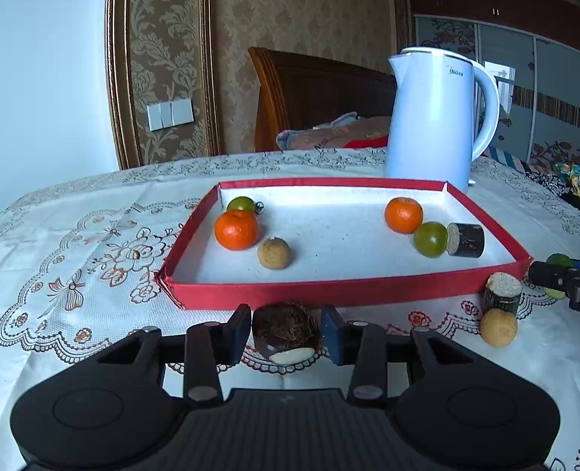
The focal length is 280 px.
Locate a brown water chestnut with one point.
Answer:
(284, 329)

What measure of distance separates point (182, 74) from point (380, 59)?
1931 millimetres

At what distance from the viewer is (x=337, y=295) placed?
19.4cm

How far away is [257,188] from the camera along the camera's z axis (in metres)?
0.35

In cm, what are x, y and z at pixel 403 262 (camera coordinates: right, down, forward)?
(10.7, 2.5, 25.0)

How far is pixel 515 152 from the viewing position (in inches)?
97.28

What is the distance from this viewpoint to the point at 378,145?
1185mm

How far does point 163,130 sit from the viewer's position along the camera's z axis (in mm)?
863

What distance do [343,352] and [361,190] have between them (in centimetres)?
28.4

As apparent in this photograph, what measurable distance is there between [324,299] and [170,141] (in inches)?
36.07

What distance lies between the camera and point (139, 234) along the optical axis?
1.010 ft

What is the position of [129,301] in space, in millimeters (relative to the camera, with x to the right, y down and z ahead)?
(-138, 56, 209)

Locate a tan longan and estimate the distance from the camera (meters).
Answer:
[273,252], 0.234 meters

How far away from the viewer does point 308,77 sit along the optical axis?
1.28 metres

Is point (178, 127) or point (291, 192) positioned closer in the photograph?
point (291, 192)

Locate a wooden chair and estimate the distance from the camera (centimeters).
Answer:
(308, 94), 128.3 centimeters

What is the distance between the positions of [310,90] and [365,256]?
128.5 cm

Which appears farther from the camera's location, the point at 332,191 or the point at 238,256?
the point at 332,191

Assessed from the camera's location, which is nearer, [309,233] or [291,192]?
[309,233]

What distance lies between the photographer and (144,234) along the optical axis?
308 mm
